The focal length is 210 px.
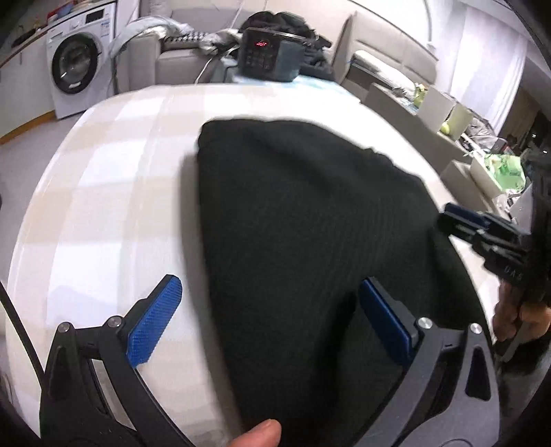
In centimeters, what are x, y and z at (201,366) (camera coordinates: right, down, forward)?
(-4.7, 10.2, 11.6)

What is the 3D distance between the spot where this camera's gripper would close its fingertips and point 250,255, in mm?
17

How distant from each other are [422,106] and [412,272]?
71.1 centimetres

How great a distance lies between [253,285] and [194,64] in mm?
1630

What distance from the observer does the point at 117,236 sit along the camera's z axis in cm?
16.1

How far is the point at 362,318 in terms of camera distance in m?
0.120

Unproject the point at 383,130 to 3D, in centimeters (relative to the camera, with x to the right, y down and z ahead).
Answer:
(30.9, -24.1, 48.7)

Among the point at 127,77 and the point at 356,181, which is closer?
the point at 356,181

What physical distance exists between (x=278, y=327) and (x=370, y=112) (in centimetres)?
68.9

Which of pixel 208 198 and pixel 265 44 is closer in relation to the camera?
pixel 208 198

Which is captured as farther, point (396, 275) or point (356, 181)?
point (356, 181)

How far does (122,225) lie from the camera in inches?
6.62

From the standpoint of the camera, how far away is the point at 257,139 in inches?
7.84

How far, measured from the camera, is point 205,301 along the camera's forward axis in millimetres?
148

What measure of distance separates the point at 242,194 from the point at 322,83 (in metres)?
1.291

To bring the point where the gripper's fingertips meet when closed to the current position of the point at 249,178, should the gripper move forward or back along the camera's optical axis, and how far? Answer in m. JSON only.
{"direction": "forward", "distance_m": 0.041}

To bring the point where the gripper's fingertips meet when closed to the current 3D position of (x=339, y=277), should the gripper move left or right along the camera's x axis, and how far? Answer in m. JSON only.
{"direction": "right", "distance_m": 0.047}

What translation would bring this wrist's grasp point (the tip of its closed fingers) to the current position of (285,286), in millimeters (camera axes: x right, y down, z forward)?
(10, 6, -5)

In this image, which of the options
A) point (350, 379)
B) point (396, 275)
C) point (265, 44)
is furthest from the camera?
point (265, 44)

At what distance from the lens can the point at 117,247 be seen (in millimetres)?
154

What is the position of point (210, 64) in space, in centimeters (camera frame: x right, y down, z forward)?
(-41.8, -110.1, 119.0)

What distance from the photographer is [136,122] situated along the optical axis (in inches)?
11.04

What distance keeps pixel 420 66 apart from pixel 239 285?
3.707 meters

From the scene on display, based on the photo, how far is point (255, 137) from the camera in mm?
200

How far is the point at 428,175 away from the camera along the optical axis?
392 mm

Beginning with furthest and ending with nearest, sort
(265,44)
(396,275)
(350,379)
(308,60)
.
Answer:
(308,60)
(265,44)
(396,275)
(350,379)

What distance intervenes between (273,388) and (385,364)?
0.073 meters
